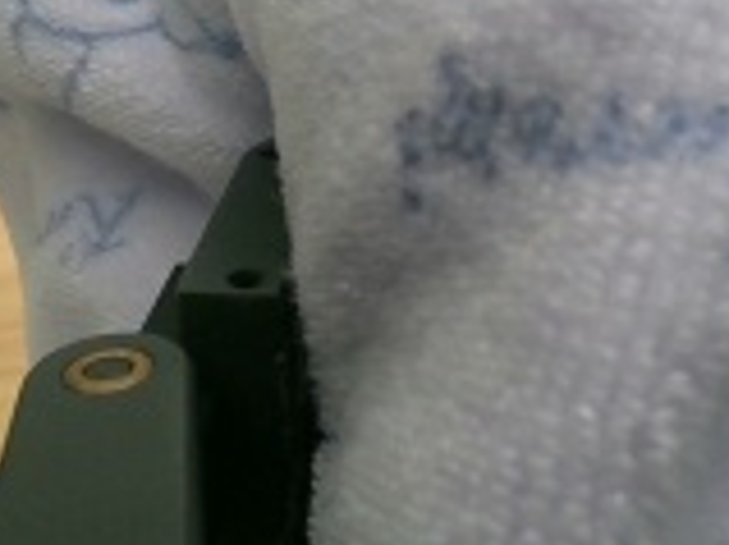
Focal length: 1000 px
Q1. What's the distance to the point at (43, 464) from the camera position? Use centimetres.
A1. 6.4 centimetres.

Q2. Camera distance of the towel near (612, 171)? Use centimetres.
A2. 6.0 centimetres.

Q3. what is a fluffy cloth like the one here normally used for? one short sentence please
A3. it's normally used for drying or wiping things.

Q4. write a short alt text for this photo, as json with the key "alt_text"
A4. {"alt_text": "close-up of pale fluffy fabric with blue markings beside a dark green gripper"}

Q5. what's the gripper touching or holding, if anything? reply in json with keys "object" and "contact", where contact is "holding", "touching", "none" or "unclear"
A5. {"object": "pale fluffy cloth", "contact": "unclear"}

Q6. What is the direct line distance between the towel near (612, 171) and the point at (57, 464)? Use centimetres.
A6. 3.9 centimetres.

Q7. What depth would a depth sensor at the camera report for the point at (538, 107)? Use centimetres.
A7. 6.1 centimetres.

